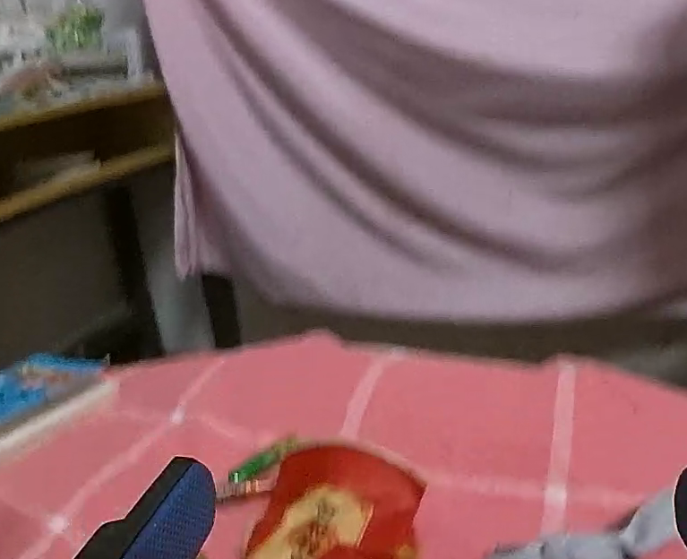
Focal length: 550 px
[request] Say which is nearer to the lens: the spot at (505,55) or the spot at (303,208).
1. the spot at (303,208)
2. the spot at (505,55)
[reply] 2. the spot at (505,55)
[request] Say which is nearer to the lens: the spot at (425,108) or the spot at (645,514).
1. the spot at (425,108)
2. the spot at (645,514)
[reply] 2. the spot at (645,514)
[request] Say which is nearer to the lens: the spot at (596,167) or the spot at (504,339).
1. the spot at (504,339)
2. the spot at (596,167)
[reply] 2. the spot at (596,167)
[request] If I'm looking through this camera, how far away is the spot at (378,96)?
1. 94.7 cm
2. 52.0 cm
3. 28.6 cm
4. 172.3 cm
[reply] 1. 94.7 cm
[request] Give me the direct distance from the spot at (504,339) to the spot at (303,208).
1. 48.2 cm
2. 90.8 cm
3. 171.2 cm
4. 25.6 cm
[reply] 1. 48.2 cm
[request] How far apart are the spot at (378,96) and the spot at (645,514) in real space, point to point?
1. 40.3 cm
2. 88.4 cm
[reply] 2. 88.4 cm
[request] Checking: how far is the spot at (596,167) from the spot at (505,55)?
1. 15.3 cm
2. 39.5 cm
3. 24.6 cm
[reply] 3. 24.6 cm
